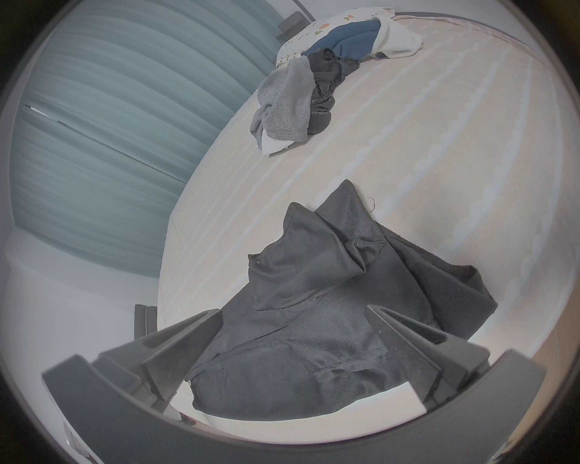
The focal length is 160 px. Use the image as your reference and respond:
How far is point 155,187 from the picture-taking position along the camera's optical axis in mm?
1196

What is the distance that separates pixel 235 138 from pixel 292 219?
0.604 meters

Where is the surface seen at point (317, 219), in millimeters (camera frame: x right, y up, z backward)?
(33, 16, -188)

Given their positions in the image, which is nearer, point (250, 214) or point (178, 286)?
point (250, 214)

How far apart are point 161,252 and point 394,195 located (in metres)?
2.440

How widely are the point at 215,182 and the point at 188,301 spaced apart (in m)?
0.438

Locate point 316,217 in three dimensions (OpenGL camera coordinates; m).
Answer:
(0.032, 0.018, -0.190)

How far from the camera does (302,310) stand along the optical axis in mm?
180

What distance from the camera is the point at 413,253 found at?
0.122m

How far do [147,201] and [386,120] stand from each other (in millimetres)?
1916

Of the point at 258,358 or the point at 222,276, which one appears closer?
the point at 258,358

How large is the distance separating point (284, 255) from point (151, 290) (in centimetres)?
259.7

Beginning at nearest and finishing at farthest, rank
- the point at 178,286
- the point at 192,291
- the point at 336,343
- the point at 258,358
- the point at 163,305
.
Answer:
the point at 336,343
the point at 258,358
the point at 192,291
the point at 178,286
the point at 163,305

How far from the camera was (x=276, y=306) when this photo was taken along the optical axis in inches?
8.16

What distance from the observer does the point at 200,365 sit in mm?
286

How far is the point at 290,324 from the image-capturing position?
0.186 metres

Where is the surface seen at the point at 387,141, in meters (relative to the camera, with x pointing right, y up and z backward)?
(0.134, 0.124, -0.175)

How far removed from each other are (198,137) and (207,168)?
675 mm

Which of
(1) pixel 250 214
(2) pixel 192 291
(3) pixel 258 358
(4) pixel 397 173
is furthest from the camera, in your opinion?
(2) pixel 192 291

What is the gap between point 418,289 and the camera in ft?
0.352

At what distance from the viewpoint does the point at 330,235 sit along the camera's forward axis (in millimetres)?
176

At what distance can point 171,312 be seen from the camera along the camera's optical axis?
0.536 meters

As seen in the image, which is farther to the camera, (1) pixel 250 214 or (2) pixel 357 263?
(1) pixel 250 214
